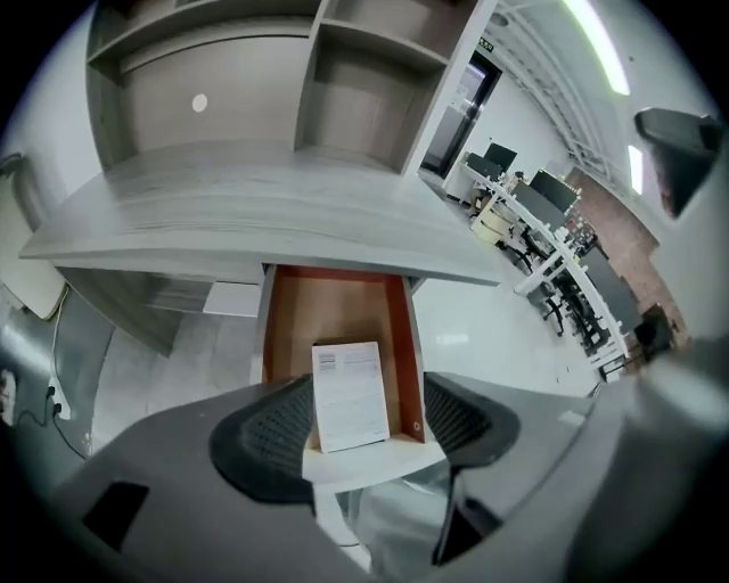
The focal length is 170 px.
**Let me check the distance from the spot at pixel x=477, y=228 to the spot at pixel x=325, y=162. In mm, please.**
2714 mm

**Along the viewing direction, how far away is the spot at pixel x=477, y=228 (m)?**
2.249 m

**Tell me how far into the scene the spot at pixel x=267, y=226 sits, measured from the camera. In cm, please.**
12.9 cm

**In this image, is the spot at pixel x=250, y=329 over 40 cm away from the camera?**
yes

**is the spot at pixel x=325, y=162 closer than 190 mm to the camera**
no

